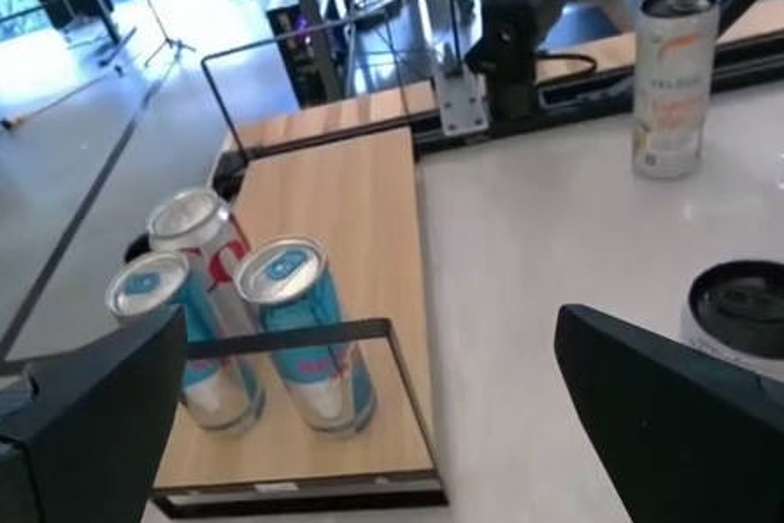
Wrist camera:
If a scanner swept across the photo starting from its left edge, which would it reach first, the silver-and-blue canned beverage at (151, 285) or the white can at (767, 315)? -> the silver-and-blue canned beverage
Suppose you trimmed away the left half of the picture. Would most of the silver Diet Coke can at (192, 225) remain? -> no
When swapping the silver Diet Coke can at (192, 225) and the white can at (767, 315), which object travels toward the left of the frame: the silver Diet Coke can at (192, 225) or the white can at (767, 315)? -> the white can
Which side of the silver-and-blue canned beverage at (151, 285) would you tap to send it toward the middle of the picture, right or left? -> left
